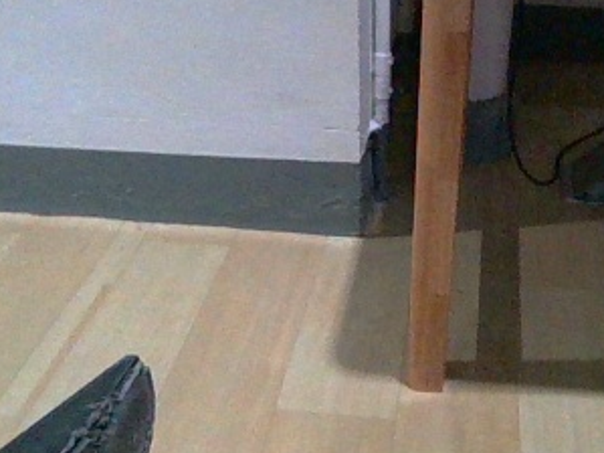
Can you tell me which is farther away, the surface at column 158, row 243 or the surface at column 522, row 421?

the surface at column 158, row 243

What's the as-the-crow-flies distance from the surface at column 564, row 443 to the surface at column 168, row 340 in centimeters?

44.1 centimeters

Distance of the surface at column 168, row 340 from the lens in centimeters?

92.3 centimeters

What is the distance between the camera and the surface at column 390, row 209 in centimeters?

114.7 centimeters

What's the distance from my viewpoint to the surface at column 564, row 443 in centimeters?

75.2 centimeters

